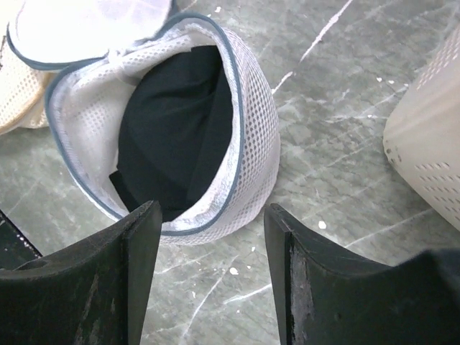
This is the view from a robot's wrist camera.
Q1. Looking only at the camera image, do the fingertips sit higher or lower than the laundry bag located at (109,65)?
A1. In the camera image, the fingertips appear lower than the laundry bag located at (109,65).

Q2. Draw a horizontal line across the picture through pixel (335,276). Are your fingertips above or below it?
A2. The fingertips appear above pixel (335,276) in the picture.

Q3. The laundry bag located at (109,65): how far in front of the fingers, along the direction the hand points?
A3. 13.7 centimetres more.

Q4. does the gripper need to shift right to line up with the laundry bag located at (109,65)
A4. Nope.

